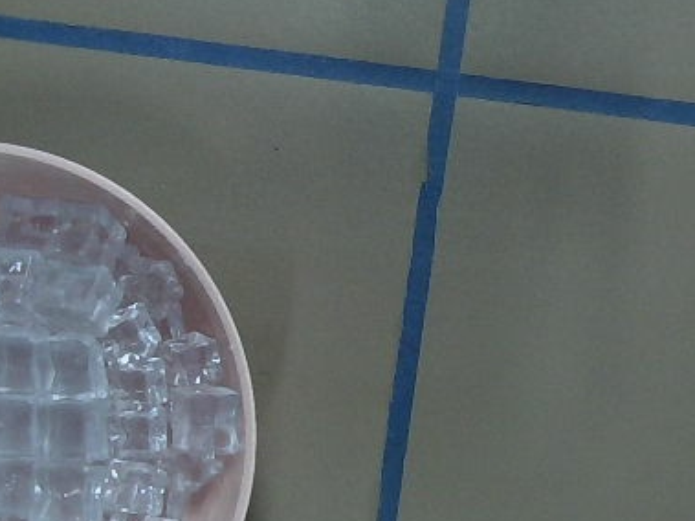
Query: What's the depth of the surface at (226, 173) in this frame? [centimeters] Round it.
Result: 39 centimeters
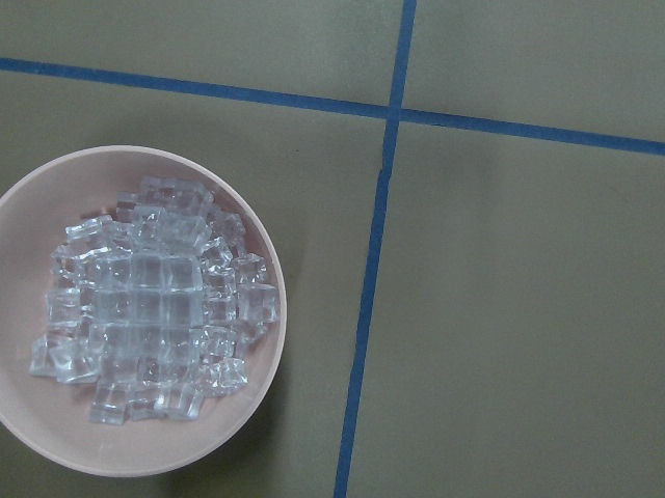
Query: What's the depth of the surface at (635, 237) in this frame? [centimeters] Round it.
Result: 38 centimeters
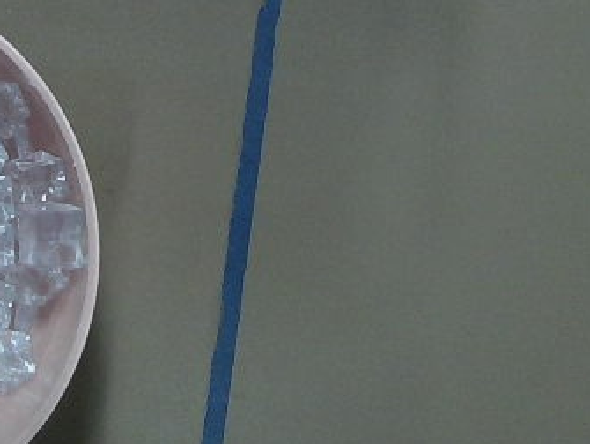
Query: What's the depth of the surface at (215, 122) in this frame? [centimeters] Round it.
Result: 37 centimeters
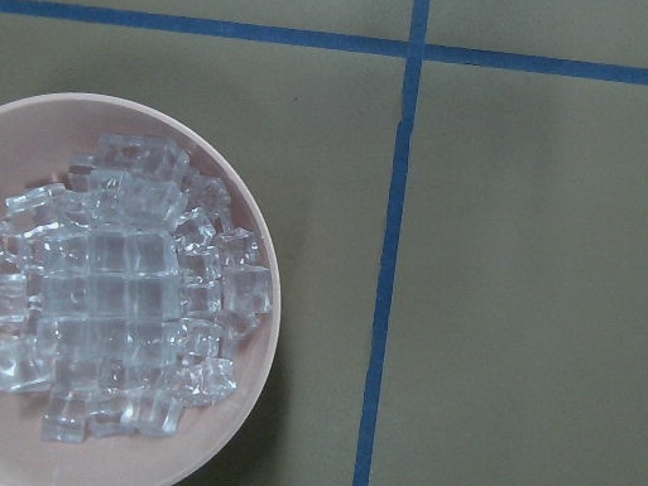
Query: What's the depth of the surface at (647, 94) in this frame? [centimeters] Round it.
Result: 35 centimeters
